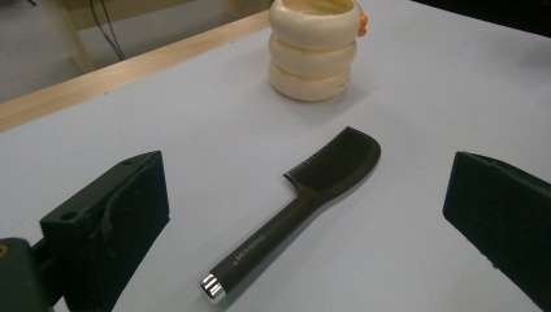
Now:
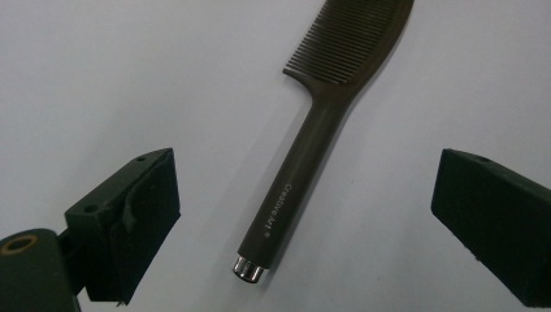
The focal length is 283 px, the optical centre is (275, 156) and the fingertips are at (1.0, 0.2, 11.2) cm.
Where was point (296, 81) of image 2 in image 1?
[290, 183]
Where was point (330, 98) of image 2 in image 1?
[308, 195]
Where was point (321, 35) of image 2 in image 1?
[313, 162]
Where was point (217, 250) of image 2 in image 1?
[191, 274]
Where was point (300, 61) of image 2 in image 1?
[295, 172]
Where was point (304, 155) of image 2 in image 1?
[279, 223]
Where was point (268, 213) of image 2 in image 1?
[240, 250]
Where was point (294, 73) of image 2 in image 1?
[290, 177]
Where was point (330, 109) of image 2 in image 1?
[306, 202]
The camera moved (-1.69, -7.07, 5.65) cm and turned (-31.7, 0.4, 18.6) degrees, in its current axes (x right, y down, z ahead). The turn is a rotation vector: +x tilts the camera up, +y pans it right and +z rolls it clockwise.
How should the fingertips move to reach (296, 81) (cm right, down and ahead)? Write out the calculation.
In image 1: (290, 183)
Lens distortion: small
Without the rotation = (290, 183) rotated by (31.7, -0.4, -18.6) degrees = (271, 13)
Disparity in y = 13 - 81 = -68 px
Pixels from centre = 13 - 156 = -143 px
Depth = (focal length × move down - pixels from centre × move ahead) / disparity = (283 × (-7.07) - (-143) × 5.65) / (-68) = (-2000.81 - (-807.95)) / (-68) = -1192.86 / (-68) = 17.5 cm
Right of the camera = (x - centre x) × depth / focal length = (296 - 275) × 17.5 / 283 = 1.3 cm
Down from the camera = (y - centre y) × depth / focal length = (81 - 156) × 17.5 / 283 = -4.6 cm
From the fingertips = (right, down, depth) - fingertips = (1.3, -4.6, 17.5) - (1.0, 0.2, 11.2) = (0.3, -4.8, 6.3) cm
Between the fingers? no
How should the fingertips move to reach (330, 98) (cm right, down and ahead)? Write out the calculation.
In image 1: (308, 195)
Lens distortion: small
Without the rotation = (308, 195) rotated by (31.7, -0.4, -18.6) degrees = (293, 20)
Disparity in y = 20 - 98 = -78 px
Pixels from centre = 20 - 156 = -136 px
Depth = (focal length × move down - pixels from centre × move ahead) / disparity = (283 × (-7.07) - (-136) × 5.65) / (-78) = (-2000.81 - (-768.4)) / (-78) = -1232.41 / (-78) = 15.8 cm
Right of the camera = (x - centre x) × depth / focal length = (330 - 275) × 15.8 / 283 = 3.1 cm
Down from the camera = (y - centre y) × depth / focal length = (98 - 156) × 15.8 / 283 = -3.2 cm
From the fingertips = (right, down, depth) - fingertips = (3.1, -3.2, 15.8) - (1.0, 0.2, 11.2) = (2.1, -3.4, 4.6) cm
Between the fingers? no
